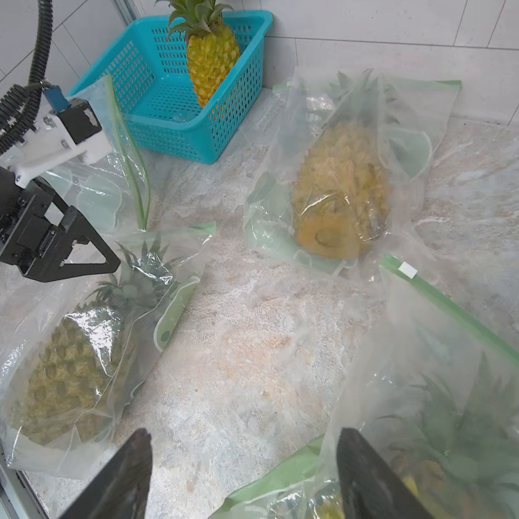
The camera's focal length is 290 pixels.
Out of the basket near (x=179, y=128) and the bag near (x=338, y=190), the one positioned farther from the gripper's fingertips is the basket.
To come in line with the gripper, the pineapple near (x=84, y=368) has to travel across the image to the right.
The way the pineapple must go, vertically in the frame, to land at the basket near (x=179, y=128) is up.
